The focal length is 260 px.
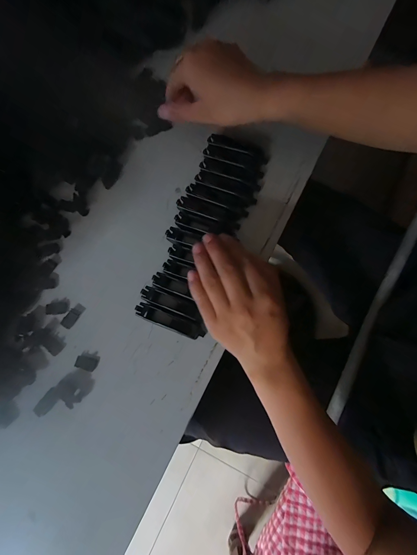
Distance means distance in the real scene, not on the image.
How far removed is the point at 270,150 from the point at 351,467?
0.36m

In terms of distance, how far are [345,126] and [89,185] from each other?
0.29m

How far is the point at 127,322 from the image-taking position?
0.912ft

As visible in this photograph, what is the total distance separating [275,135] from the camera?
32.9cm

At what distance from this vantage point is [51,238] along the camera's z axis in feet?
0.98

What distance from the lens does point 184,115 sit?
281 mm

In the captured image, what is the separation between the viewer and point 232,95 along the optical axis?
0.838 feet

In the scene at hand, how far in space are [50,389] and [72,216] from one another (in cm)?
19.1

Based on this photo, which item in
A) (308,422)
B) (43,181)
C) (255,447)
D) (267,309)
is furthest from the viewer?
(255,447)

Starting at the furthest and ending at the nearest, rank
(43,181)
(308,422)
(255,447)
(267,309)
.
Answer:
(255,447)
(43,181)
(308,422)
(267,309)

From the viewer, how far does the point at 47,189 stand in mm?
300

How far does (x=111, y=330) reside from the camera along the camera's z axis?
0.28m

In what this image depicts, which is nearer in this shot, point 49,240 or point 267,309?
point 267,309

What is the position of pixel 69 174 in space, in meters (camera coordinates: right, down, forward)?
(-0.163, -0.121, 0.305)

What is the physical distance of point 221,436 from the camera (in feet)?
1.29

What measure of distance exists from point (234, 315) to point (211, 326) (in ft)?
0.09

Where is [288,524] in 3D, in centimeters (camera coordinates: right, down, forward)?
(14.3, 44.6, 46.9)

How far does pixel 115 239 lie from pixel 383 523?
37.9 cm

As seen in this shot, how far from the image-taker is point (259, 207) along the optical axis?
0.32 m

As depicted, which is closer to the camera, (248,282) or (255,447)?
(248,282)

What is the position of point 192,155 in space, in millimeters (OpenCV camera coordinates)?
(-19, -150, 319)

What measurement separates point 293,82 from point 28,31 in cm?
28.9
